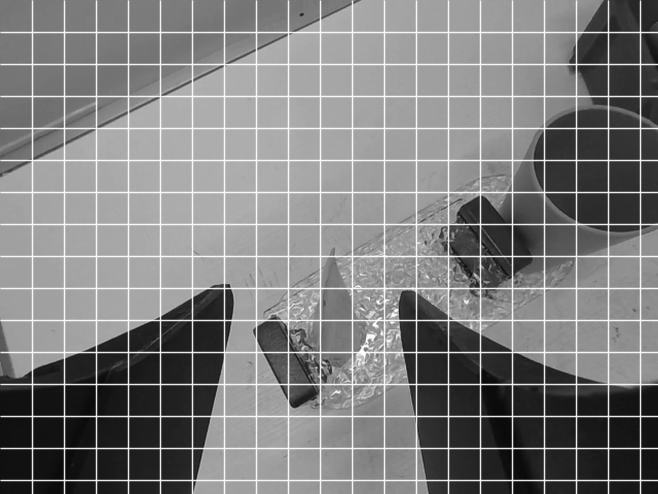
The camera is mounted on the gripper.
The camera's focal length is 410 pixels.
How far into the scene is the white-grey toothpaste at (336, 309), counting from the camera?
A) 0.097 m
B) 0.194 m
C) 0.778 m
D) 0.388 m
B
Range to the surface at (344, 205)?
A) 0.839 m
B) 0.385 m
B
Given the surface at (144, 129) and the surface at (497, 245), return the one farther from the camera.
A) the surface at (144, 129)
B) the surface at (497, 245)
A
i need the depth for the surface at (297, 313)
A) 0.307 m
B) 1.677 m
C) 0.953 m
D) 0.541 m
A
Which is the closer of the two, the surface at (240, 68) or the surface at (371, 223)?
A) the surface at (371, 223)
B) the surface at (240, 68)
A
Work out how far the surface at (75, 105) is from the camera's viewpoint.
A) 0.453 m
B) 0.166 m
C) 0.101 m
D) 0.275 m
A
